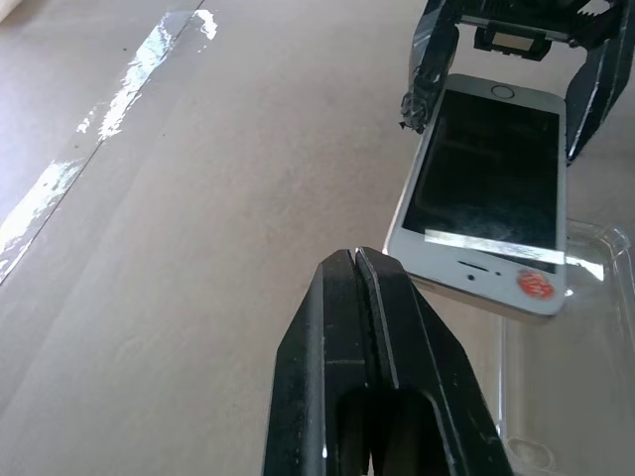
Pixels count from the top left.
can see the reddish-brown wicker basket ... No.
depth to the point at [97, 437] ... 0.145 metres.
